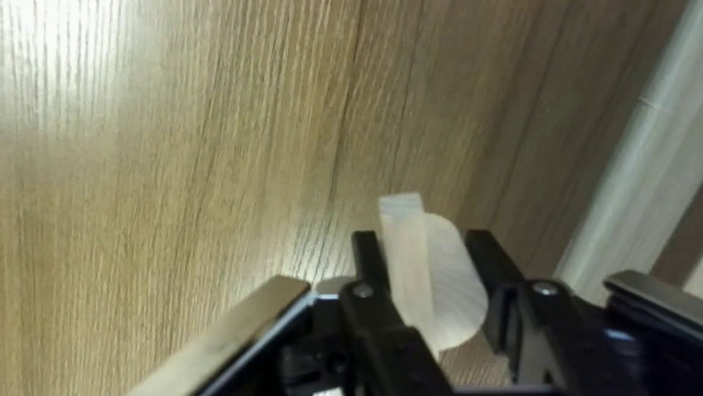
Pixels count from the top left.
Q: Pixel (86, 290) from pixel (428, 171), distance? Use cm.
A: Approximately 21.6 centimeters
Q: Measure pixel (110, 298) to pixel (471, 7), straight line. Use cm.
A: Approximately 26.4 centimeters
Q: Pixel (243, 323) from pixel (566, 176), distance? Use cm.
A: Approximately 25.8 centimeters
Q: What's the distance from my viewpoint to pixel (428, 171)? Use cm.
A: Approximately 30.9 centimeters
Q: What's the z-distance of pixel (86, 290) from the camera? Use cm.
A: Approximately 31.9 centimeters
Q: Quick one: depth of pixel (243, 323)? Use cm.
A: Approximately 11.5 centimeters
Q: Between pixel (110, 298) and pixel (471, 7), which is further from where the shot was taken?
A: Pixel (110, 298)
